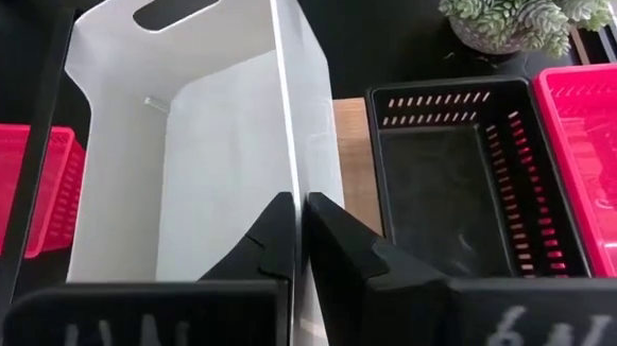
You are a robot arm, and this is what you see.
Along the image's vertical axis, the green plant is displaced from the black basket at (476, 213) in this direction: up.
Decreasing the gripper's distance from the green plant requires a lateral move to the right.
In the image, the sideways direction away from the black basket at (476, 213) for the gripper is left.
